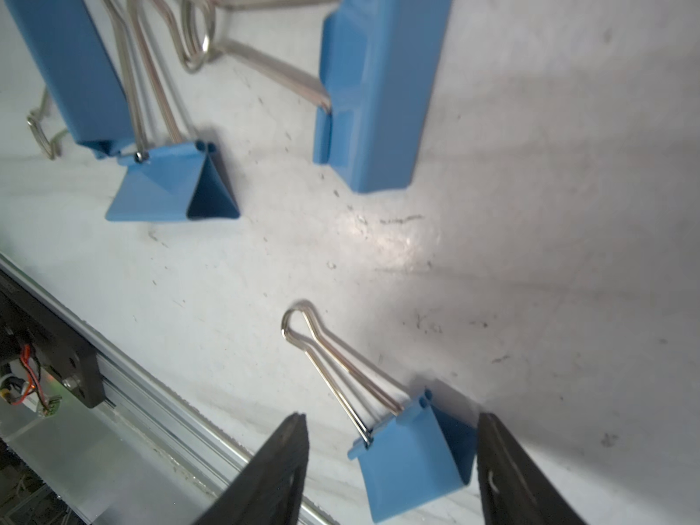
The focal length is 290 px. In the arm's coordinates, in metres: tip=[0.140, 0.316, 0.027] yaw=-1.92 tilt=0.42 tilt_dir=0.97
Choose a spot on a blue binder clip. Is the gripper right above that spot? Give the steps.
Blue binder clip: pixel (415, 453)
Going straight down, the gripper lands at: (404, 410)
Error right in the picture ≈ 0.006 m
Error up in the picture ≈ -0.012 m
Picture right, in the arm's axes = (cos(yaw), sin(yaw)) = (cos(-1.92), sin(-1.92)) = (-0.342, -0.940)
Picture up, in the arm's axes = (-sin(yaw), cos(yaw)) = (0.940, -0.342)
Move = error right × picture right + error up × picture up = 0.006 × (-0.342, -0.940) + (-0.012) × (0.940, -0.342) = (-0.013, -0.002) m
Target = tip + move = (0.140, 0.316) + (-0.013, -0.002) = (0.127, 0.314) m
Length of the move = √((-0.013)² + (-0.002)²) = 0.013 m
Lined up (within 0.02 m)? 0.013 < 0.02, so yes
